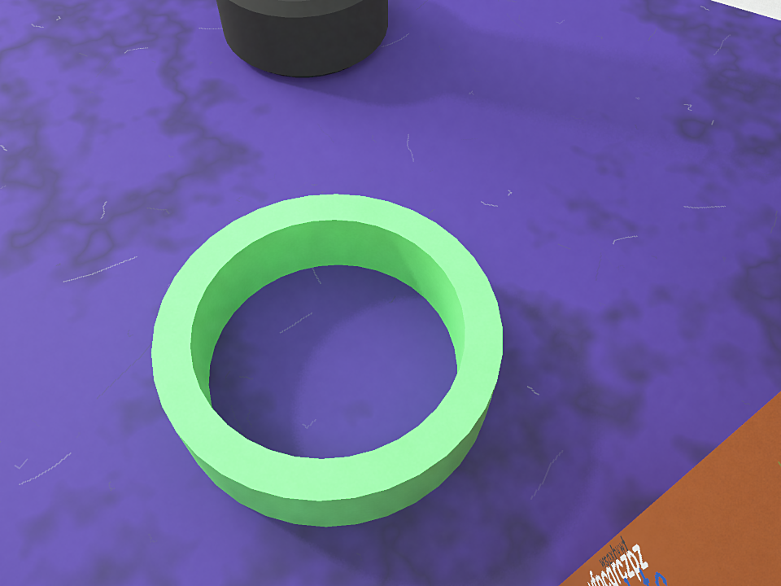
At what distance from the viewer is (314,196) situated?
0.715ft

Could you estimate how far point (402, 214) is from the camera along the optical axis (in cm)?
21.4

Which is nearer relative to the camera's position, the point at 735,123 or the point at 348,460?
the point at 348,460

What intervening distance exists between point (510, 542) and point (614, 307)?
8.5cm

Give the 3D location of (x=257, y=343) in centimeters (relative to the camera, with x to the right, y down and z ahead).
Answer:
(-4.2, 1.6, 21.6)

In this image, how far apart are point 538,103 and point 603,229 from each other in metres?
0.066

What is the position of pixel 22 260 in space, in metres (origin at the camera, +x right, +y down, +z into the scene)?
(-0.124, -0.011, 0.233)

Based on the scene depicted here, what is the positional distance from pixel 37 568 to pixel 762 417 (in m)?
0.177

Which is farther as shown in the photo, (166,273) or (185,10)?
(185,10)

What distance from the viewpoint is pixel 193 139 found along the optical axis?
0.264m

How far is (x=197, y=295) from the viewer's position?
197 mm

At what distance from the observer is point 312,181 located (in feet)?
0.831

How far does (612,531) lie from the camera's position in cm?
18.6

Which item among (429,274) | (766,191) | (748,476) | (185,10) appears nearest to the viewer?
(748,476)

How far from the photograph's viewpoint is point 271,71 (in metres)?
0.279

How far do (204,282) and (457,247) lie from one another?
0.075m

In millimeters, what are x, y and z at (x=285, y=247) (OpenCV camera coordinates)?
(-33, -14, 219)

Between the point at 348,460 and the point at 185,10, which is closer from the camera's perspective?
the point at 348,460

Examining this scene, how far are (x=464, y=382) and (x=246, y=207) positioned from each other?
0.357ft

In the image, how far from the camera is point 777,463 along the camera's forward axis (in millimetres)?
81

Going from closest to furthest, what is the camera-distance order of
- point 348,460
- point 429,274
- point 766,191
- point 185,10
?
point 348,460 < point 429,274 < point 766,191 < point 185,10

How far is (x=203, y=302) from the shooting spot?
0.654ft

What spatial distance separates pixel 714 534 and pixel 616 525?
9.5cm
